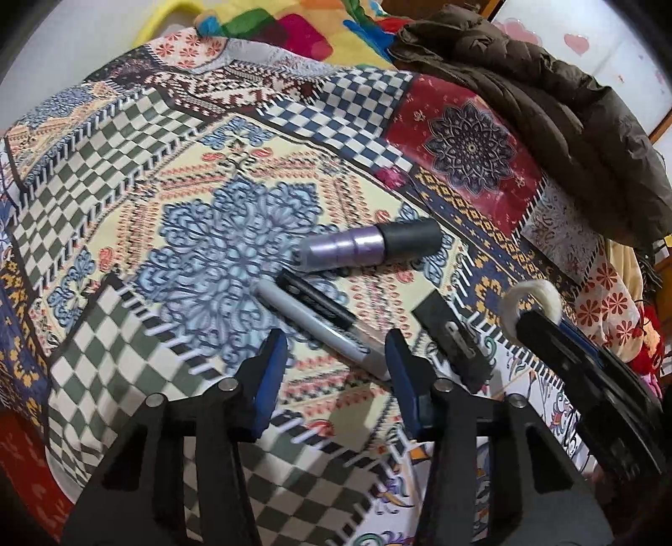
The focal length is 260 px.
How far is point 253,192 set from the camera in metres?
0.156

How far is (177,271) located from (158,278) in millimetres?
12

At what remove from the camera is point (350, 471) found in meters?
0.103

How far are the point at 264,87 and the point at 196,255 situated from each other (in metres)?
0.208

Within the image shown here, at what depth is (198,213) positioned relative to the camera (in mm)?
140

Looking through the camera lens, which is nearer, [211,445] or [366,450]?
[211,445]

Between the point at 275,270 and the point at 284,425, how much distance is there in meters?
0.081

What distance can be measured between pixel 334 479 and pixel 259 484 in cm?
3.8

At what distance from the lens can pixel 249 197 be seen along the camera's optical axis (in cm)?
15.4

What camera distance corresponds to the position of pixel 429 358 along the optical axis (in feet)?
0.462

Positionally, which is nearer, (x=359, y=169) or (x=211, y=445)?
(x=211, y=445)

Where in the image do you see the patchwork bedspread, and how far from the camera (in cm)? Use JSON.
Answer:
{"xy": [176, 177], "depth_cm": 14.6}

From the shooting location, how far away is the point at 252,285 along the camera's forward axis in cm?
13.1

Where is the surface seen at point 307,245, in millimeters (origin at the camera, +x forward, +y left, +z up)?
(133, 15, 13)

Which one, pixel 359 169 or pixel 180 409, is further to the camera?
pixel 359 169

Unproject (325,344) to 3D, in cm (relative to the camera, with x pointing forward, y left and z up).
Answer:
(12.8, 0.6, -3.7)

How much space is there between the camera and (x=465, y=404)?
6.4 centimetres

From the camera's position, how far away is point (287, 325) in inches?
5.01

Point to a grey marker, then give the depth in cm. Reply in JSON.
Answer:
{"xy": [313, 327], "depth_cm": 12.6}
